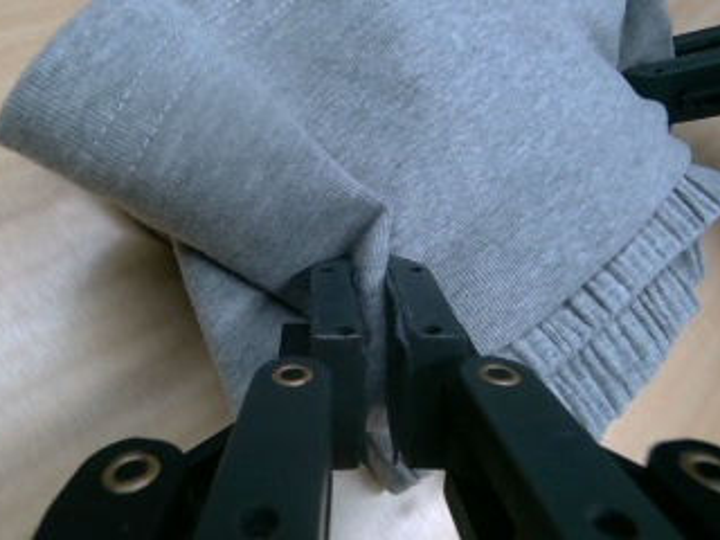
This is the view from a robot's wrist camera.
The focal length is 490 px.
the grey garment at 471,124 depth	0.118 metres
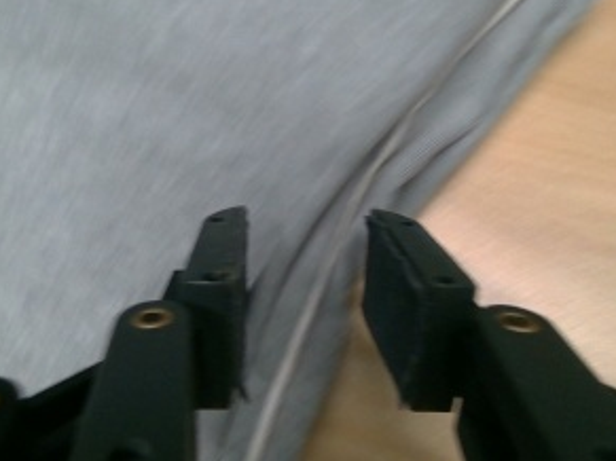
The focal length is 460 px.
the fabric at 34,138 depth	0.111 metres
